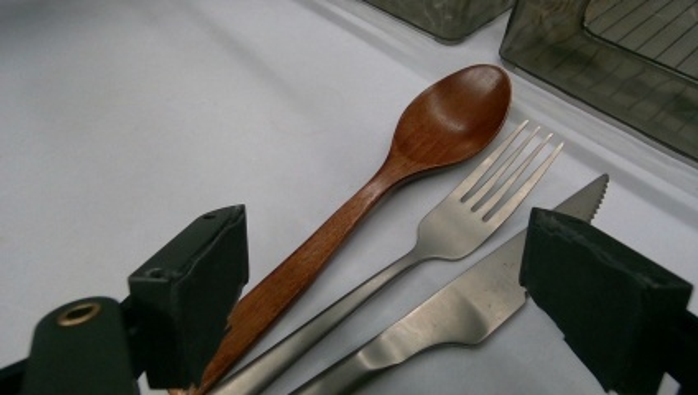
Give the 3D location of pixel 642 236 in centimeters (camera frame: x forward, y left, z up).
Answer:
(13.3, -11.1, -1.5)

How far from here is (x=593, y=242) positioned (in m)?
0.068

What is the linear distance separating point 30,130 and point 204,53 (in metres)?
0.106

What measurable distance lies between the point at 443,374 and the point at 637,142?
0.450 feet

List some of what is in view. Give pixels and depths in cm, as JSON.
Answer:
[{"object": "wooden spoon", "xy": [395, 173], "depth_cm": 14.5}]

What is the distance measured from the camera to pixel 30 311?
0.135m

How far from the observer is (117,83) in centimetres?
21.7

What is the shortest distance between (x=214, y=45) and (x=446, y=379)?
0.230m

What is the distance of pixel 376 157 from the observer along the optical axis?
0.540ft

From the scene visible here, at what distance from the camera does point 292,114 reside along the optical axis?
0.186 meters

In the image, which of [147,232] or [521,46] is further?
[521,46]

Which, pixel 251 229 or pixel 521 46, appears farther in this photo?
pixel 521 46

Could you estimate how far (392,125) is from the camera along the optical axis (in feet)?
0.575

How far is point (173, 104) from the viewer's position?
0.200 m

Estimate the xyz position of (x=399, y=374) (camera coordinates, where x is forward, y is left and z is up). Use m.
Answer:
(0.112, -0.016, -0.056)

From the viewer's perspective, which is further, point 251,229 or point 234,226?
point 251,229

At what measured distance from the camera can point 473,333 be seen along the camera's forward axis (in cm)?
11.6

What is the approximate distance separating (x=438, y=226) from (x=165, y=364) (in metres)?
0.106
